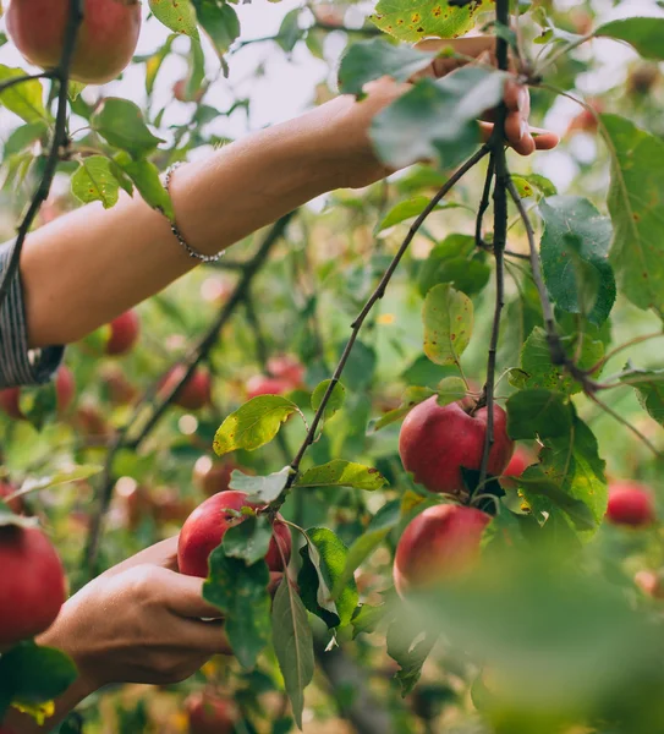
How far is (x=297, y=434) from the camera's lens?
167 centimetres

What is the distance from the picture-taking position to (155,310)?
2.66 m

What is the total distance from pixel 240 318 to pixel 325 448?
42.5 inches

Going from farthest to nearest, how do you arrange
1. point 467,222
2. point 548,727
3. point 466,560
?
point 467,222 > point 466,560 > point 548,727

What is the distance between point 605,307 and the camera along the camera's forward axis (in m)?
0.70

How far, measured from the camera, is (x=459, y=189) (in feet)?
5.02

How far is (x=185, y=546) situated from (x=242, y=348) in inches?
56.4

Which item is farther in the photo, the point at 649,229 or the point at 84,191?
the point at 84,191

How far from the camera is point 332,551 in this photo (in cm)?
71

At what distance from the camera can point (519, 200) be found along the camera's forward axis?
2.18ft

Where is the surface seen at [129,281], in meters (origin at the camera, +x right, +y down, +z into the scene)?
(-0.27, -0.11, 1.04)

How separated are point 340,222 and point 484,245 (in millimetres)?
2094

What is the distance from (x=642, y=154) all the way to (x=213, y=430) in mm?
1241

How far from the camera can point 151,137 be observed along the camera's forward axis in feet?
2.12

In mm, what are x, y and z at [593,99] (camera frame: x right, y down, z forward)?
(742, -758, 2236)

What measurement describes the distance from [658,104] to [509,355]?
218 centimetres

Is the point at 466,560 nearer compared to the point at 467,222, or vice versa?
the point at 466,560

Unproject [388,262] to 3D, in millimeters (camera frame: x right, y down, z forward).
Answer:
(99, -184, 1387)

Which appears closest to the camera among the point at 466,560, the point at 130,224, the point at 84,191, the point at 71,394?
the point at 466,560

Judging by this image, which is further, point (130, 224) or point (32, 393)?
point (32, 393)

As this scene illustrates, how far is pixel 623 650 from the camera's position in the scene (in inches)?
11.2

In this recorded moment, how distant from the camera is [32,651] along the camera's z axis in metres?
0.58

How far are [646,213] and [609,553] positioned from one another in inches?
61.5
